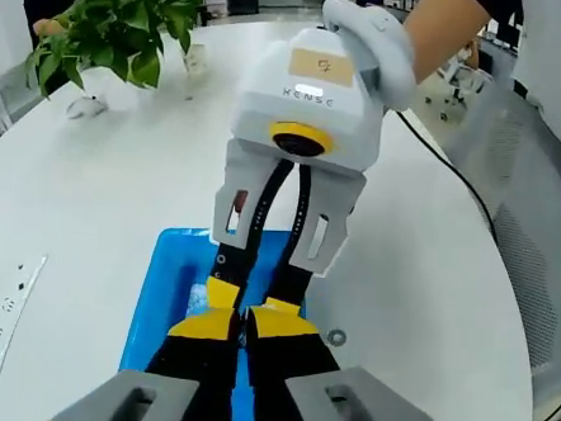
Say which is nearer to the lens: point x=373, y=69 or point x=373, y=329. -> Point x=373, y=69
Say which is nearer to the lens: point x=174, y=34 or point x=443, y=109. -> Point x=174, y=34
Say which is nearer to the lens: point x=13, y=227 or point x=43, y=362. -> Point x=43, y=362
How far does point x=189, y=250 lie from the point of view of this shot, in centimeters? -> About 23.5 cm
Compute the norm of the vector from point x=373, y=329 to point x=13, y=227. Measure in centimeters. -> About 49.9 cm
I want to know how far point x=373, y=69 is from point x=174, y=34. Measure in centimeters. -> About 49.7 cm
